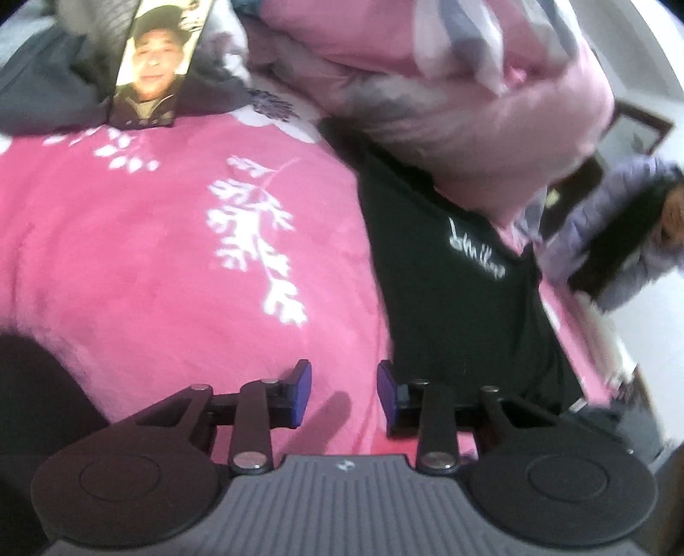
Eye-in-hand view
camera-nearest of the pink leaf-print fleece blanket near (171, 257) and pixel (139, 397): Pixel (139, 397).
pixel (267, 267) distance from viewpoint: 205 mm.
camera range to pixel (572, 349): 552 mm.
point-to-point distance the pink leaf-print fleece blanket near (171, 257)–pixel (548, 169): 653 mm.
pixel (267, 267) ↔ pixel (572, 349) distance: 658 mm.
